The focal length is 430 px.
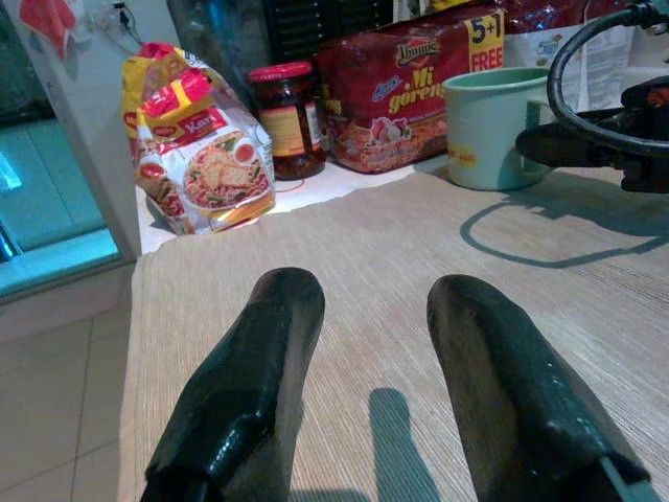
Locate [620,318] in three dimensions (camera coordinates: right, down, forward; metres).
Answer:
(0.126, 0.029, 0.190)

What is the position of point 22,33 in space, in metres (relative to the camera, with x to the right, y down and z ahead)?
(-0.966, -0.669, 1.303)

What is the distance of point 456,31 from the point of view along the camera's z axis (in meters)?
0.385

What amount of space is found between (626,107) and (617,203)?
0.076m

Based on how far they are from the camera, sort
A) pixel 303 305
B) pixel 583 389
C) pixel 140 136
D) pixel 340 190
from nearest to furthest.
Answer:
pixel 583 389
pixel 303 305
pixel 140 136
pixel 340 190

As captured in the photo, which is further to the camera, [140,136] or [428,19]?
[428,19]

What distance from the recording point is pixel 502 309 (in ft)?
0.256

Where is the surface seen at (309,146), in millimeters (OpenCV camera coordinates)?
(-28, -104, 421)

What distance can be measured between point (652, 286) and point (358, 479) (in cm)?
16.8

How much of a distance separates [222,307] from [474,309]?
19.4cm

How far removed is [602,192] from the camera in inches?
11.75

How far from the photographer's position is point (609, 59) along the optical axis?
17.81 inches

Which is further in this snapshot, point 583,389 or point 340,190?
point 340,190

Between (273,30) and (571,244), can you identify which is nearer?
(571,244)

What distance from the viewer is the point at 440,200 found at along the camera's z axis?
0.331m

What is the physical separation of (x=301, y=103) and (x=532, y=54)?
0.233 metres

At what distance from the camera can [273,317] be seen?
7.6 cm

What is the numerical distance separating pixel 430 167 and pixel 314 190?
0.111 metres

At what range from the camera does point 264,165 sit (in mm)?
358

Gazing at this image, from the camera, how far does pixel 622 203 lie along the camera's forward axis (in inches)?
11.01

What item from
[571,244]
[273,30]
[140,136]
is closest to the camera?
[571,244]

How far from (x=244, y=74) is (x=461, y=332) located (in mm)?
414

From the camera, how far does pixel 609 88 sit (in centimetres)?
46.9
